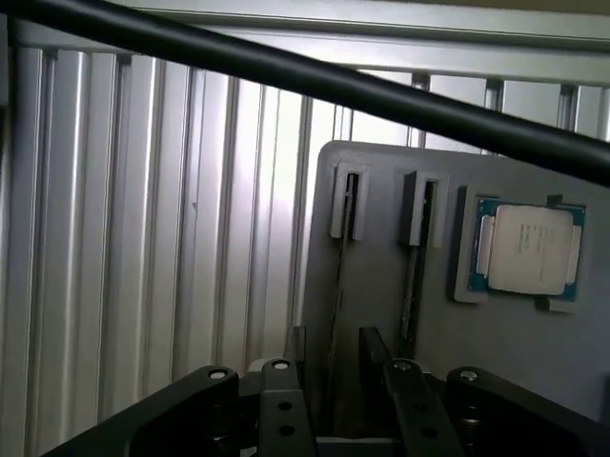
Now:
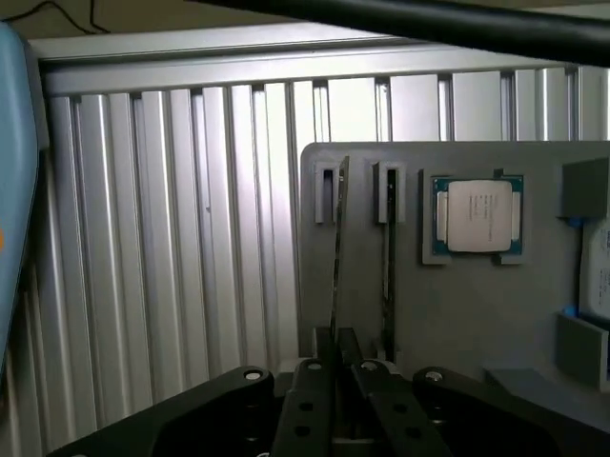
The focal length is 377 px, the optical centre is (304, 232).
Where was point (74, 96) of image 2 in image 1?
[50, 50]
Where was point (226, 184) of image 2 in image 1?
[222, 178]
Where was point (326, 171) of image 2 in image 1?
[350, 175]
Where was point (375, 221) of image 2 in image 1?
[401, 242]
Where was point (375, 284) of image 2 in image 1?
[392, 320]
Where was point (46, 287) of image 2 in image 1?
out of view
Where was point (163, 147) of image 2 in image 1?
[151, 124]
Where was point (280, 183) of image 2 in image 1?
[289, 184]
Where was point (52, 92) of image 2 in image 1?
[23, 41]
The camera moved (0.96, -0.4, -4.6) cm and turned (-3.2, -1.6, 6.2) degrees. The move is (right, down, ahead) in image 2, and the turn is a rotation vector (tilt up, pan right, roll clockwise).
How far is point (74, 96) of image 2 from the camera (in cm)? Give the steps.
Same point in image 1: (50, 50)
Lens distortion: small
Without the rotation = (50, 50) rotated by (3.2, 1.6, -6.2) degrees = (39, 56)
Parallax in y = 56 - 96 = -40 px
Pixels from centre = 56 - 232 = -176 px
Depth = (focal length × move down - pixels from centre × move ahead) / parallax = (377 × (-0.4) - (-176) × (-4.6)) / (-40) = (-150.8 - 809.6) / (-40) = -960.4 / (-40) = 24.0 cm
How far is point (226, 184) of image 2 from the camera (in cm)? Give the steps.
Same point in image 1: (222, 178)
Lens distortion: small
Without the rotation = (222, 178) rotated by (3.2, 1.6, -6.2) degrees = (226, 165)
Parallax in y = 165 - 184 = -19 px
Pixels from centre = 165 - 232 = -67 px
Depth = (focal length × move down - pixels from centre × move ahead) / parallax = (377 × (-0.4) - (-67) × (-4.6)) / (-19) = (-150.8 - 308.2) / (-19) = -459 / (-19) = 24.2 cm
